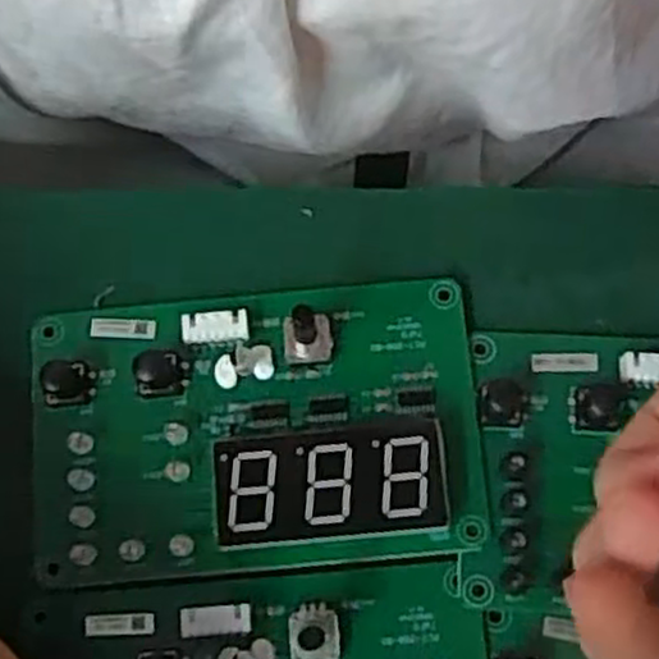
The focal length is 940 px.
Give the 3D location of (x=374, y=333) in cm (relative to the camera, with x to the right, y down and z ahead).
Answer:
(1.3, 0.1, 26.3)

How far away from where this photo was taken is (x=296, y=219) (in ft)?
0.915

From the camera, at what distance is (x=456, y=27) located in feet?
0.804

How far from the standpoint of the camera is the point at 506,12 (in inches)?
9.32

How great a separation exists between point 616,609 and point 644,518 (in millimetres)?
18

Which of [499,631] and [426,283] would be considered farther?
[426,283]

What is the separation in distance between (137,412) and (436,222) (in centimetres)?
10.1

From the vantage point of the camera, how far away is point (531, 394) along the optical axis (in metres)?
0.257

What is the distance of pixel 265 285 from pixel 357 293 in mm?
26

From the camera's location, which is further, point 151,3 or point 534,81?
point 534,81

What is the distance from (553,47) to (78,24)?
123mm

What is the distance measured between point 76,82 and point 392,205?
0.105 metres

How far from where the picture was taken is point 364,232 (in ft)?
0.908

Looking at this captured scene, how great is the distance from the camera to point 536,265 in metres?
0.272

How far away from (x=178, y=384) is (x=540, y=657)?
4.76 inches

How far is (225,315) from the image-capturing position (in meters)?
0.259

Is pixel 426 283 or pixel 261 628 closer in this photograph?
pixel 261 628

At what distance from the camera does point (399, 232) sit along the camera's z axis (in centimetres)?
27.6

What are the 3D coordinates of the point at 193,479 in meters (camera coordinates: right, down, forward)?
(-0.037, 0.040, 0.251)

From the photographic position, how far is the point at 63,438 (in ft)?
0.846

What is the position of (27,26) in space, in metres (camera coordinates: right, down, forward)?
(-0.079, -0.078, 0.253)
